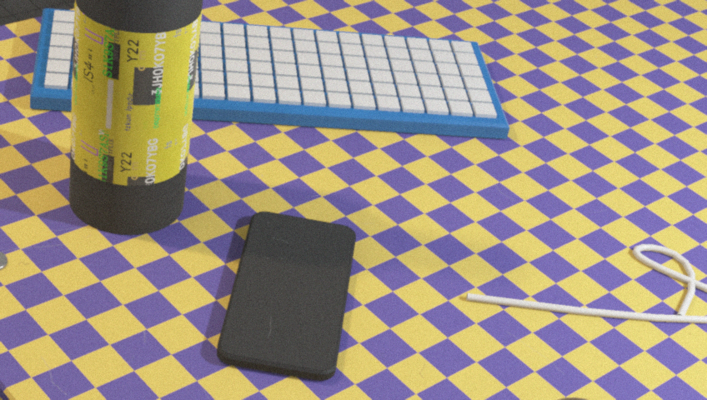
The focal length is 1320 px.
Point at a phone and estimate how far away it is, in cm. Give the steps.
Pixel: (288, 297)
Edge pixels: (233, 285), (345, 305)
Size in the image = sqrt((345 - 233)^2 + (305 - 285)^2) = 114 px
Actual size ≈ 7.0 cm
Depth = focal length * actual size / size in the image = 1320 * 7.0 / 114 = 81.1 cm
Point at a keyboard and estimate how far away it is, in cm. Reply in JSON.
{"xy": [311, 79], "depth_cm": 101.8}
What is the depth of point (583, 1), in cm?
124.0
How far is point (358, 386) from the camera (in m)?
0.78
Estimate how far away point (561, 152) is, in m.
1.02
